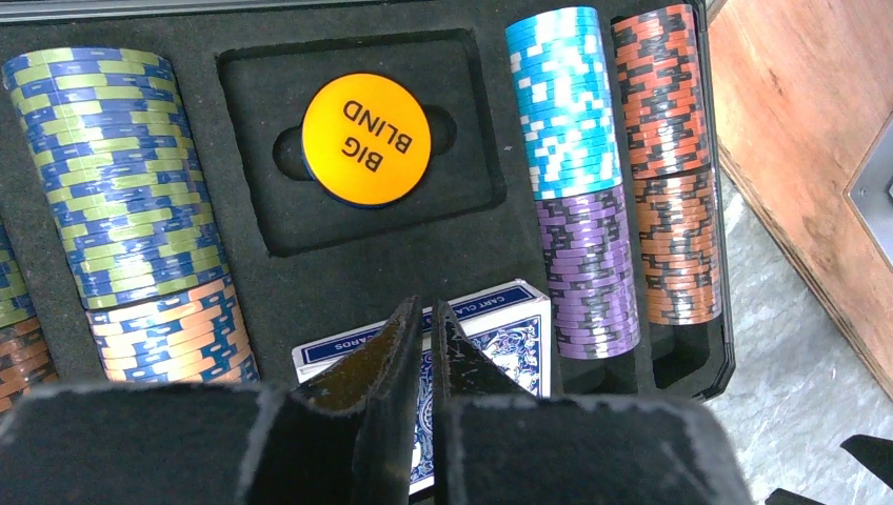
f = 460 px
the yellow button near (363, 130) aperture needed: 4.8 centimetres
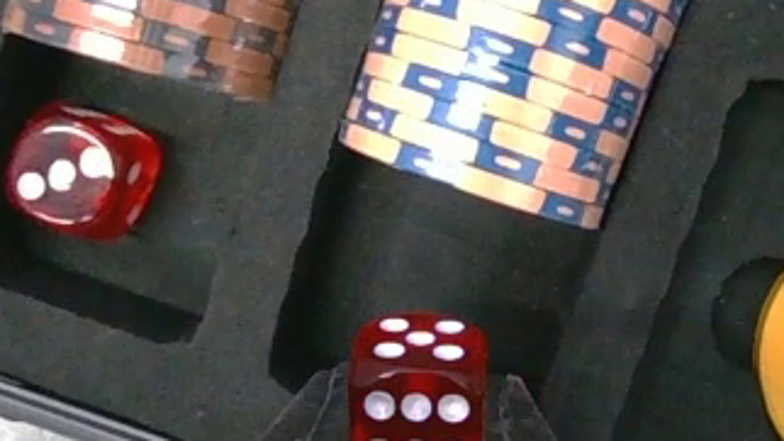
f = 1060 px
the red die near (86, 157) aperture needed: 2.1 centimetres
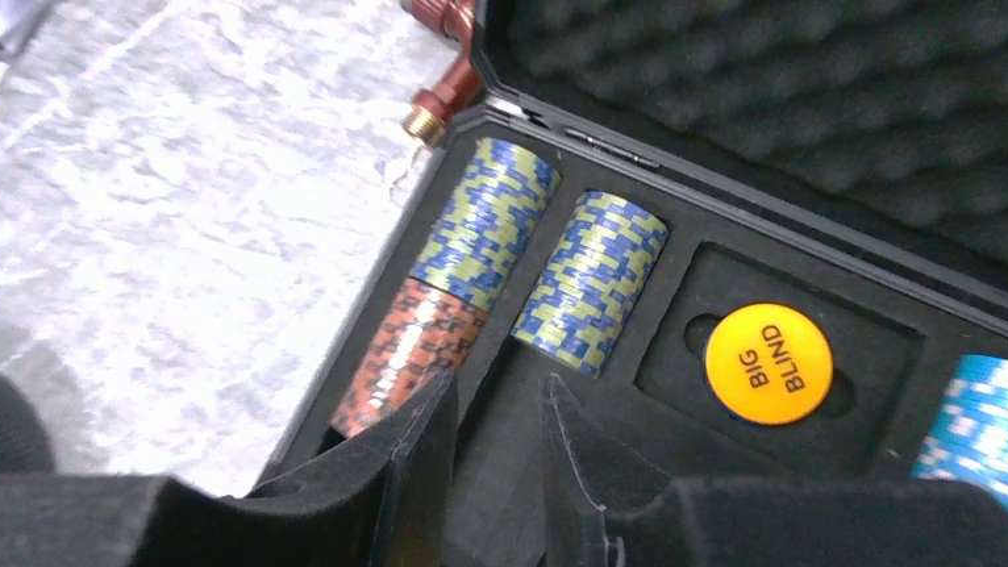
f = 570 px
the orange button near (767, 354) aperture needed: 4.9 centimetres
